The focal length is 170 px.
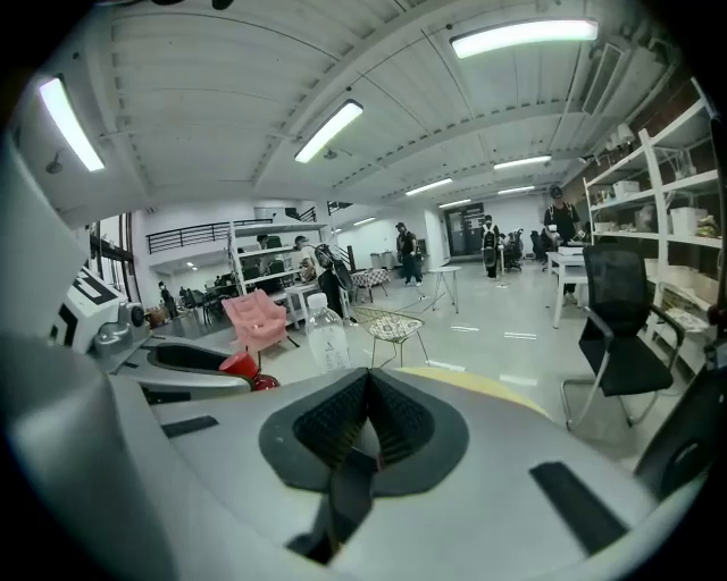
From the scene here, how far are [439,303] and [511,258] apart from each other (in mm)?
3435

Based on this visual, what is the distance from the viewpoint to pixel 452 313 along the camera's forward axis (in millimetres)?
2460

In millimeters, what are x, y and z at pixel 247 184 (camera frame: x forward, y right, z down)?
(2779, -2457, -2062)

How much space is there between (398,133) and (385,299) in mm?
3196

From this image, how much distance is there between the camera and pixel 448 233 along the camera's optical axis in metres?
5.502

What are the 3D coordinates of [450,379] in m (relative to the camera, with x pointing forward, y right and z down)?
(0.383, 0.213, 0.244)

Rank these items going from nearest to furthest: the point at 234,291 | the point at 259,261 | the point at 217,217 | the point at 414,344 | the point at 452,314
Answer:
the point at 414,344 → the point at 452,314 → the point at 259,261 → the point at 234,291 → the point at 217,217

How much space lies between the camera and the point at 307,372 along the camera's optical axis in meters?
1.705

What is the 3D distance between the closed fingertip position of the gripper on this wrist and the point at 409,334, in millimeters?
1171

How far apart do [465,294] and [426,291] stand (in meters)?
0.894

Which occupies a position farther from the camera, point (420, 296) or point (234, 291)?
point (234, 291)

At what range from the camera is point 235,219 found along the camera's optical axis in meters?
7.004

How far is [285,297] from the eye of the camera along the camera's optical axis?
2916 millimetres

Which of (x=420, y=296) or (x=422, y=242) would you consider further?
(x=422, y=242)

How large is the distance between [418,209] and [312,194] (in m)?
3.324

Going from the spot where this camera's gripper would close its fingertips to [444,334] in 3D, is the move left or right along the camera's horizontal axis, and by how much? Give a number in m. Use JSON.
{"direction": "right", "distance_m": 0.967}

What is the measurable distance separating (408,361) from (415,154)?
134.69 inches

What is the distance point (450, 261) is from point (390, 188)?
314.8 centimetres

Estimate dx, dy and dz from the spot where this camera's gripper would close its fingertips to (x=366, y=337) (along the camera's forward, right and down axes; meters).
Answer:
(2.140, -0.006, 0.655)

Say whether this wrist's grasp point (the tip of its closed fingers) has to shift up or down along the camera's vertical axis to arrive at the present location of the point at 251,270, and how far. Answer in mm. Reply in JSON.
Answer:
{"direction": "up", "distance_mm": 292}

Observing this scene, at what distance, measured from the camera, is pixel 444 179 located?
3.443m

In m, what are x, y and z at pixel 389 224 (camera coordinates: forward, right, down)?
(5.572, 0.733, -2.063)

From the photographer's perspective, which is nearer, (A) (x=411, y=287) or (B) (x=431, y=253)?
(A) (x=411, y=287)

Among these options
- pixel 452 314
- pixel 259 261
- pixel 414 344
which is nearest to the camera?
pixel 414 344

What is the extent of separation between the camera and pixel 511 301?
7.799 ft

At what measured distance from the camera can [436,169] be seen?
12.011ft

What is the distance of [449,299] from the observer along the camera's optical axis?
3.068m
